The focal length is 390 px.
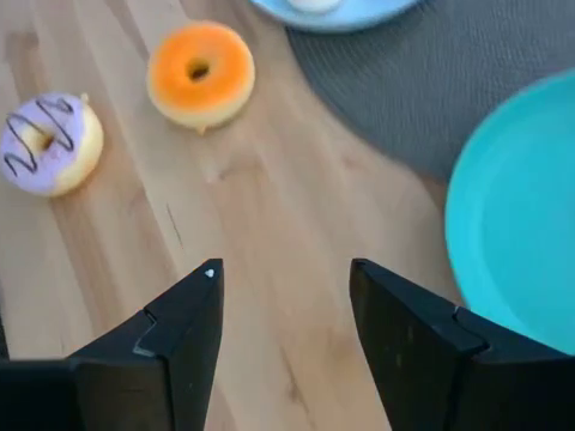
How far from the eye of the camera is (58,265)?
0.284 m

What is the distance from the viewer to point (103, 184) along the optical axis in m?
0.296

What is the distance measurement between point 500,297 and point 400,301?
0.184 meters

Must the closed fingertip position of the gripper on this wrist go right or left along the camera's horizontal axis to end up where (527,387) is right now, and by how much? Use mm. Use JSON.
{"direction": "right", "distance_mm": 28}

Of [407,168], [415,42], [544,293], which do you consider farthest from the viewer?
[415,42]

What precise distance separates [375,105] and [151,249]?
19.2cm

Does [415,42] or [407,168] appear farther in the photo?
[415,42]

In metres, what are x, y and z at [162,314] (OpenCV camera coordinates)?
(-0.023, 0.018, 0.071)

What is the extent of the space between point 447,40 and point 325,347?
23.3cm

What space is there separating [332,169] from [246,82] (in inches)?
3.48

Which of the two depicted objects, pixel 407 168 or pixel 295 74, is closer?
pixel 407 168

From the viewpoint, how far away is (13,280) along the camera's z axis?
284mm

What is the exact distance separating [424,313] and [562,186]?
0.226m

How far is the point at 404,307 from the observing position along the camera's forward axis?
8.1 cm

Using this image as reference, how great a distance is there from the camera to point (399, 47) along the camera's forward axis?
0.292 meters

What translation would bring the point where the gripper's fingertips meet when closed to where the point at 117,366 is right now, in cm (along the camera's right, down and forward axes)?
(-2.0, -0.2, -7.0)

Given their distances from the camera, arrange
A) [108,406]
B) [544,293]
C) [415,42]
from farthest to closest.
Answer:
[415,42]
[544,293]
[108,406]

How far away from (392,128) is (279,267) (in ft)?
0.407

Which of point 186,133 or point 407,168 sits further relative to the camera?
point 186,133

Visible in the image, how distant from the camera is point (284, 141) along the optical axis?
0.939ft

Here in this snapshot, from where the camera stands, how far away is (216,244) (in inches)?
10.75

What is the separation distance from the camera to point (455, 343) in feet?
0.215

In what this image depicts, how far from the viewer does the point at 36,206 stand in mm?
299

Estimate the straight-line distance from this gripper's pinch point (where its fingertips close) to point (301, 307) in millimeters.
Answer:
152

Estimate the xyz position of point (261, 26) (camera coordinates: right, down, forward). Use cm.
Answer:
(-2.1, -15.3, 31.4)

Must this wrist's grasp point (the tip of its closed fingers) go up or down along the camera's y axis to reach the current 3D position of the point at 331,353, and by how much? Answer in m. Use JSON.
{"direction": "down", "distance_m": 0.068}

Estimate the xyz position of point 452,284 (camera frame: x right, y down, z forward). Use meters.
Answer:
(0.101, 0.042, 0.247)
